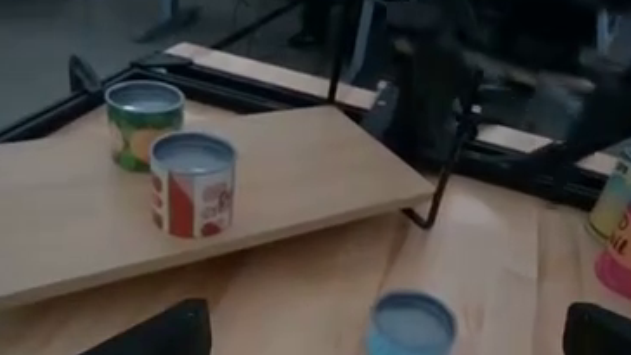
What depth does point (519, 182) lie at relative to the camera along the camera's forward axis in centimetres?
65.5

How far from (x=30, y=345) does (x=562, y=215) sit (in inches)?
21.06

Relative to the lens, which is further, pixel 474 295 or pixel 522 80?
pixel 474 295

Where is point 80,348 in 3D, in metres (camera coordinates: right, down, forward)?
(-0.158, 0.116, 0.376)

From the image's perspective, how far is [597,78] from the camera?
33.2 cm

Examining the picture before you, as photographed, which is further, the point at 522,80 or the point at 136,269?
the point at 136,269

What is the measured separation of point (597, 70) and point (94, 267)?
34.6 centimetres

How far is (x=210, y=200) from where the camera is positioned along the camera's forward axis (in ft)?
1.36

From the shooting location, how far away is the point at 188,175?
39.8cm

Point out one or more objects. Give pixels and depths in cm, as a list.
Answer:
- shelf [139, 205]: 45.4 cm

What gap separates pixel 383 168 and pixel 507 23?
24.7 cm

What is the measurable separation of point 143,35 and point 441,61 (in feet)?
10.89

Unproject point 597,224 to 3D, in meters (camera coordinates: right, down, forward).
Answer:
(0.306, 0.050, 0.588)

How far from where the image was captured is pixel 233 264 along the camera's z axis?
47.1cm

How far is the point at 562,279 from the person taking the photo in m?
0.52

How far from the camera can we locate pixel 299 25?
3.64 meters

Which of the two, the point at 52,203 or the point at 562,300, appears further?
the point at 562,300

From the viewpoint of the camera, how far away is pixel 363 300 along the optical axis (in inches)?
17.87
